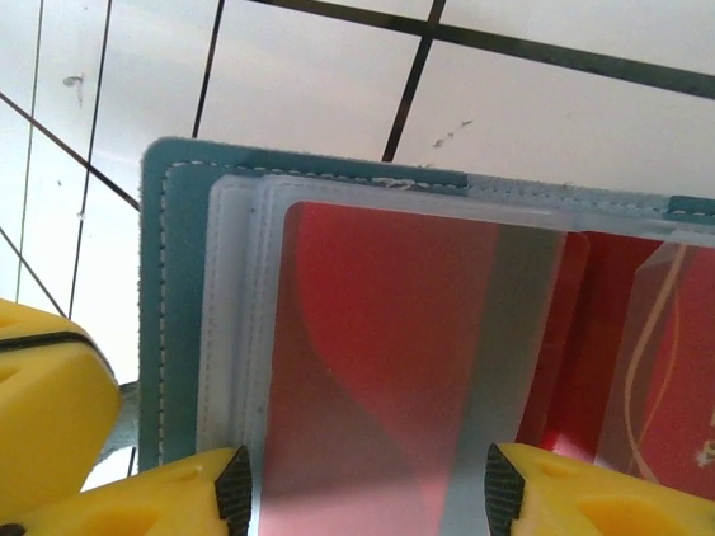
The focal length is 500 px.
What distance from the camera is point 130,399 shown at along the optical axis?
0.090m

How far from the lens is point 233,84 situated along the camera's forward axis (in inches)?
7.44

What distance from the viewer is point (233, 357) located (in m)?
0.085

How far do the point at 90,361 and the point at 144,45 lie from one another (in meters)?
0.202

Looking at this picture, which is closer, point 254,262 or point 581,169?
point 254,262

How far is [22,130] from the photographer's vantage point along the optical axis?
1.160 ft

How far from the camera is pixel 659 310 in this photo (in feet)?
0.286

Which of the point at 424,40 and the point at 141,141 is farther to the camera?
the point at 141,141

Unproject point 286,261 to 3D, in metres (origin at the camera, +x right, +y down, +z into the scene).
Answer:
(-0.011, -0.001, 0.081)

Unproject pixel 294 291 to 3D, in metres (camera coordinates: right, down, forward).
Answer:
(-0.010, 0.004, 0.082)

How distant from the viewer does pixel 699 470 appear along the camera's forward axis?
0.088 m

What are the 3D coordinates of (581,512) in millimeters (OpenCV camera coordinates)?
(30, 33, 66)

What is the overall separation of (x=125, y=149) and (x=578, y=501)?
0.819 feet

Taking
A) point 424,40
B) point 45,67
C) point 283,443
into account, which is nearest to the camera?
point 283,443

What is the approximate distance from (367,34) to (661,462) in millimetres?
128

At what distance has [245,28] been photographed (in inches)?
7.19

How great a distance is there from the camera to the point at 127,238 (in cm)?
25.2

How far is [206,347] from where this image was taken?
0.275 ft

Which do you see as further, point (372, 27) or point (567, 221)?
point (372, 27)

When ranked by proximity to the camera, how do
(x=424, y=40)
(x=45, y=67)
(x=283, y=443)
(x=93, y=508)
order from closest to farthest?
(x=93, y=508)
(x=283, y=443)
(x=424, y=40)
(x=45, y=67)

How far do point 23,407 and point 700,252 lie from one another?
10.6 cm

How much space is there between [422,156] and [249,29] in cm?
9.1
